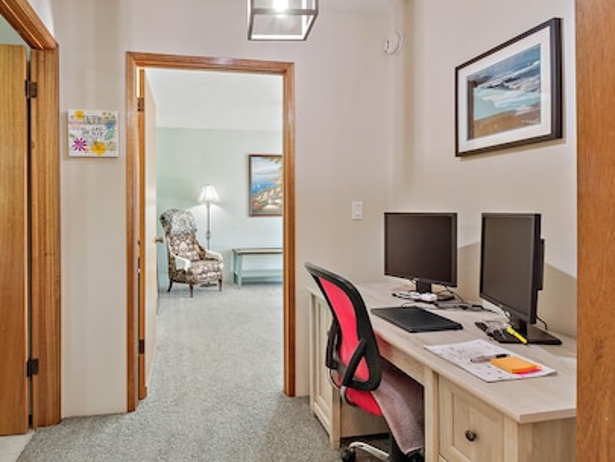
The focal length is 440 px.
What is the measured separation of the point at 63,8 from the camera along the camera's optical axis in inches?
92.1

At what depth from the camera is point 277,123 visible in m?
6.48

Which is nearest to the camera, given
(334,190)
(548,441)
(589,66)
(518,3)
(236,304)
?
(589,66)

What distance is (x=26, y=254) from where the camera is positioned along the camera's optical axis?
2221 millimetres

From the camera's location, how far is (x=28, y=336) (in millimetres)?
2265

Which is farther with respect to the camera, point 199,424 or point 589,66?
point 199,424

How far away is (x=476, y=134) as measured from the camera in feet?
7.10

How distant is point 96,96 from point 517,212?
2.24 metres

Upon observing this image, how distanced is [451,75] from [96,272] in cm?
222

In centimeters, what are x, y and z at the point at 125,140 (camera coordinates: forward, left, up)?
(243, 106, 52)

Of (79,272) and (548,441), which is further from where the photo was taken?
(79,272)

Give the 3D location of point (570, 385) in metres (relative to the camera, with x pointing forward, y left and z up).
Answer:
(1.23, -0.67, -0.40)

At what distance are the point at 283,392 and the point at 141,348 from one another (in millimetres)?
947

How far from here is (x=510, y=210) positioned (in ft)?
6.45

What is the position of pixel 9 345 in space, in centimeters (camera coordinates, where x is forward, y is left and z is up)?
(219, 157, -60)

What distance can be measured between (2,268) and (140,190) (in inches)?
36.7

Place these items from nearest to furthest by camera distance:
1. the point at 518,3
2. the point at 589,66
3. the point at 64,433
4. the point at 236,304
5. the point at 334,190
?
the point at 589,66
the point at 518,3
the point at 64,433
the point at 334,190
the point at 236,304

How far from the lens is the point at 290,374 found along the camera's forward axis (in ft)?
9.17

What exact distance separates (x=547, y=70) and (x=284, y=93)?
4.87 ft

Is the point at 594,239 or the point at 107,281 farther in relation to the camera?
the point at 107,281

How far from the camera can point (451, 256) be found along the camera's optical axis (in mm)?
2134

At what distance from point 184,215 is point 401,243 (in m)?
4.42

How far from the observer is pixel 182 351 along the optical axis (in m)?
3.62
